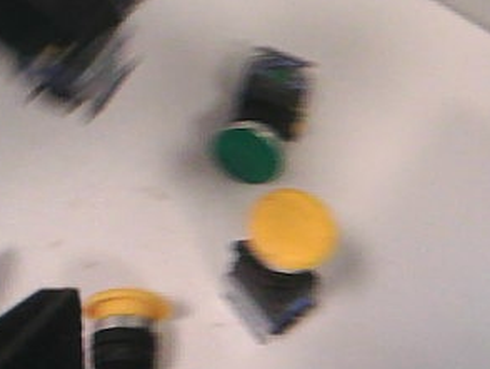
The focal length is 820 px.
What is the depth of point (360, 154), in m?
0.48
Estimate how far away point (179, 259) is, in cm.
41.0
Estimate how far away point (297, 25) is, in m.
0.53
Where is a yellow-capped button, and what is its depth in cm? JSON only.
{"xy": [290, 222], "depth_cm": 34.7}
